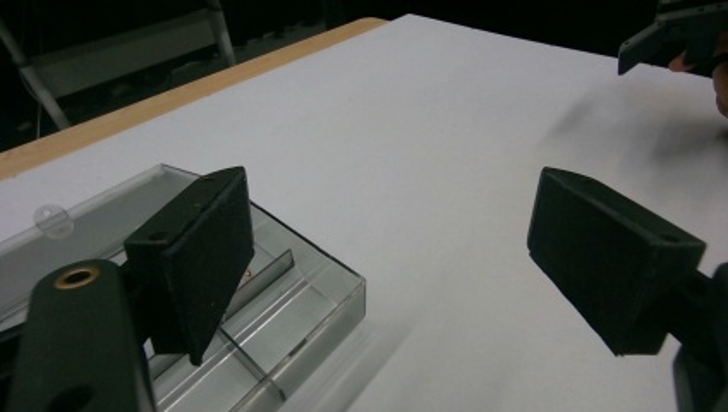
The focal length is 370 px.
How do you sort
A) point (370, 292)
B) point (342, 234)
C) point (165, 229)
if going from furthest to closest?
point (342, 234)
point (370, 292)
point (165, 229)

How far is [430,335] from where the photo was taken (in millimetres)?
216

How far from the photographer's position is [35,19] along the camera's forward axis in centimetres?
141.1

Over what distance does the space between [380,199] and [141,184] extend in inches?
8.33

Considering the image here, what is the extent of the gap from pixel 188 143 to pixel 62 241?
14.4 cm

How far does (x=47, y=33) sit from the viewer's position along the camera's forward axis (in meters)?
1.450

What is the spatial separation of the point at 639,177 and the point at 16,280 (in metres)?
0.483

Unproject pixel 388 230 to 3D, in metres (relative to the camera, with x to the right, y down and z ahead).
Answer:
(0.018, 0.018, 0.280)

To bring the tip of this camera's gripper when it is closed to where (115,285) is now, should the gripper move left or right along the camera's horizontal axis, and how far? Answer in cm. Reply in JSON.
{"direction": "left", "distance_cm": 4.8}

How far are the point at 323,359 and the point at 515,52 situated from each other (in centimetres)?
51.8

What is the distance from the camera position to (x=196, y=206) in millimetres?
80

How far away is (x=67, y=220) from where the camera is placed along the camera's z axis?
11.66 inches

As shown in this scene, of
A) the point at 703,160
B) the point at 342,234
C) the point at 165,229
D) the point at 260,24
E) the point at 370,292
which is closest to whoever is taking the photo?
the point at 165,229

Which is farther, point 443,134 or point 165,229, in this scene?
point 443,134

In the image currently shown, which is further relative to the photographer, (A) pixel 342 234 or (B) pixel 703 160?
(B) pixel 703 160

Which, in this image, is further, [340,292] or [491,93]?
[491,93]

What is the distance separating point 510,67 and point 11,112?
1880mm

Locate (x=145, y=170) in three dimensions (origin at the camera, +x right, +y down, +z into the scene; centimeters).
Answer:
(-20.6, -3.3, 34.8)

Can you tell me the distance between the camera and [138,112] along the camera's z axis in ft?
1.487

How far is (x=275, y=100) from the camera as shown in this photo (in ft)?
1.468

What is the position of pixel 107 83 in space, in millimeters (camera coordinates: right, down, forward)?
(-1122, -538, 1613)

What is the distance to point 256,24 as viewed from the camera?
6.874 ft

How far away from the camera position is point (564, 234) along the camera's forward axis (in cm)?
9.2

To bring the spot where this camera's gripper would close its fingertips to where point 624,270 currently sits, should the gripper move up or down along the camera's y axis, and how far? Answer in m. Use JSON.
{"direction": "down", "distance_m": 0.018}

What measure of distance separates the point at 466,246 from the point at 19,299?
299 mm

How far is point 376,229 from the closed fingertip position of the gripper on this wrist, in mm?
175

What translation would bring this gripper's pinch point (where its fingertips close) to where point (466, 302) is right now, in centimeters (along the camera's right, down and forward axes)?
(5.9, 6.5, 12.3)
